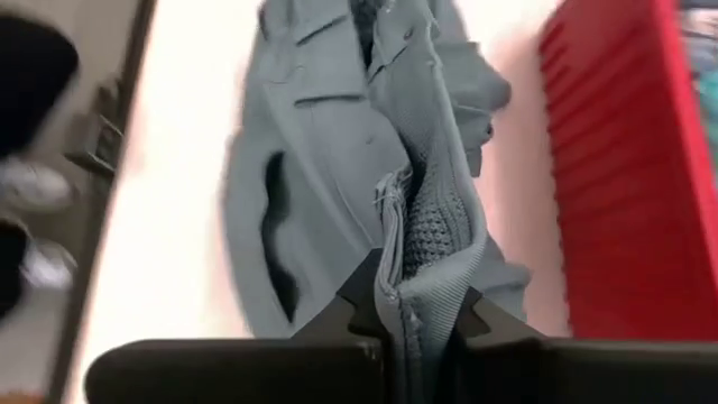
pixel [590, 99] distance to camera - 41.1 cm.
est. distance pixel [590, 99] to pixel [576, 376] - 46.6 cm.
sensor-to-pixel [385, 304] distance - 6.7 cm.
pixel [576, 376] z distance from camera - 3.6 cm.
